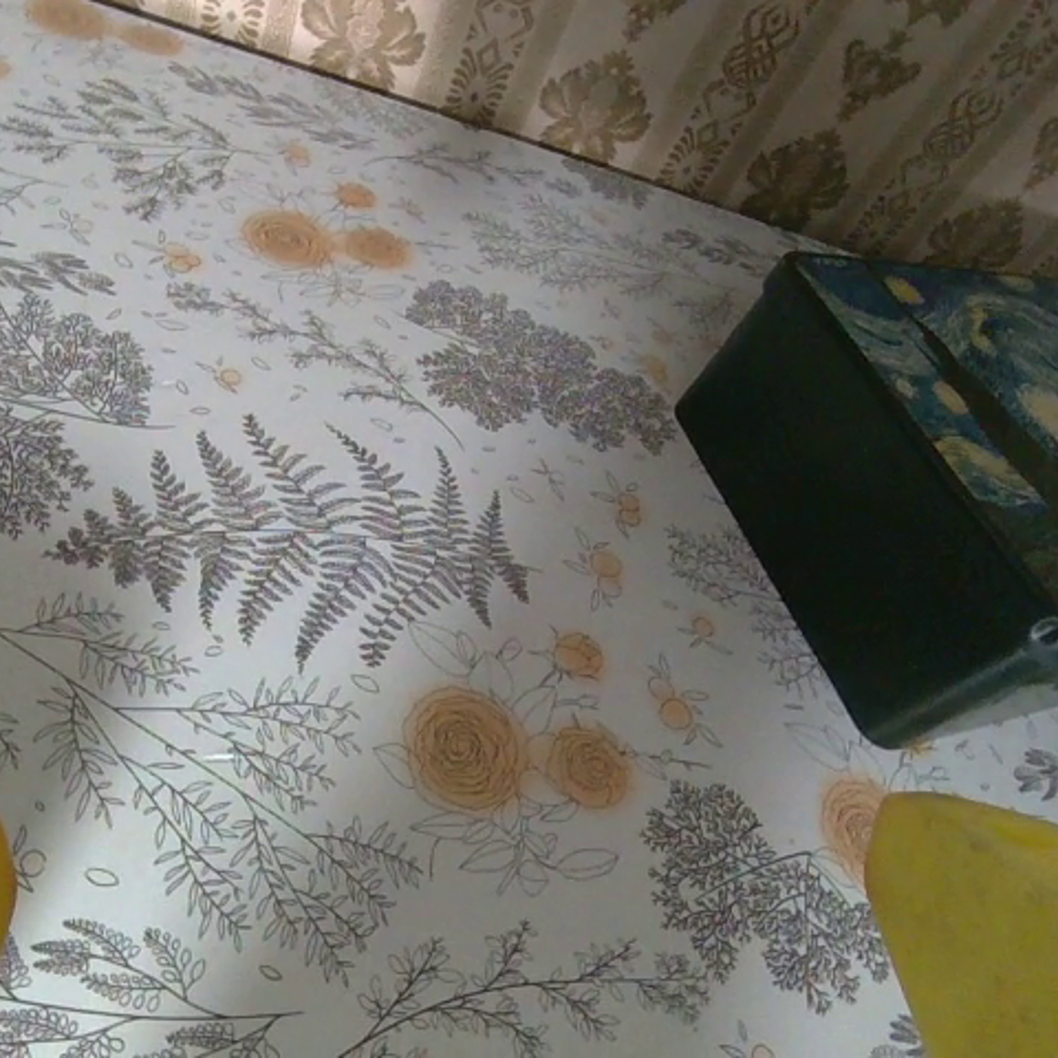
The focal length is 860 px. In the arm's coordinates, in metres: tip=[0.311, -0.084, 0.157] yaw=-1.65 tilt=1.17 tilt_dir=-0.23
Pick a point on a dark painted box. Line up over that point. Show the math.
Dark painted box: pixel (902, 428)
Going straight down, the gripper lands at: (237, 1052)
Error right in the image ≈ 0.189 m
Error up in the image ≈ 0.177 m
Image right, in the arm's axes = (cos(yaw), sin(yaw)) = (cos(-1.65), sin(-1.65)) = (-0.079, -0.997)
Image up, in the arm's axes = (-sin(yaw), cos(yaw)) = (0.997, -0.079)
Move = error right * image right + error up * image up = 0.189 * (-0.079, -0.997) + 0.177 * (0.997, -0.079) = (0.162, -0.202) m
Target = tip + move = (0.311, -0.084) + (0.162, -0.202) = (0.473, -0.286) m
Distance to move = sqrt(0.162^2 + (-0.202)^2) = 0.259 m
Lined up already (within 0.02 m)? 0.259 >= 0.02, so no
